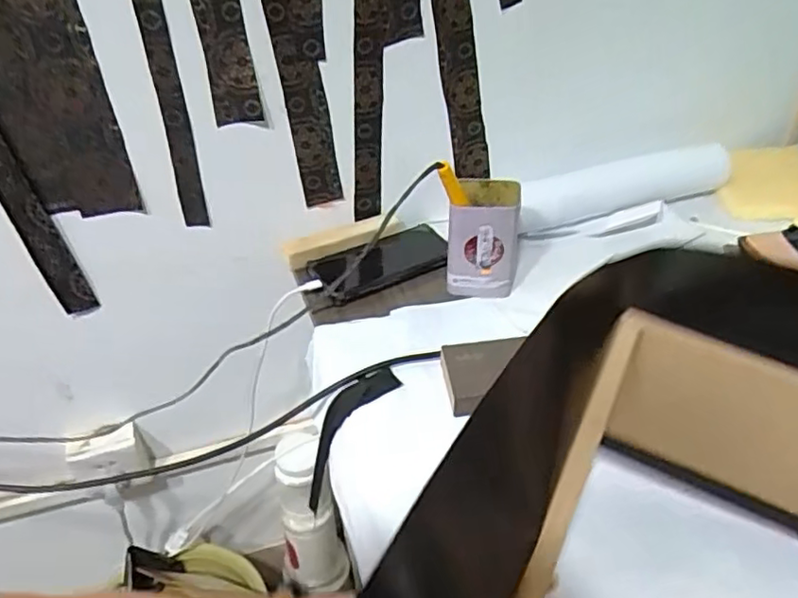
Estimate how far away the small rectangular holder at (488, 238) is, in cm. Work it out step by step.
Opposite edges: (486, 178), (480, 298)
Real size ≈ 13.0 cm
Size in pixels = √((486 − 480)² + (298 − 178)²) = 120 px
Focal length ≈ 630 px
Depth = focal length × real size / size in pixels = 630 × 13.0 / 120 = 68.2 cm
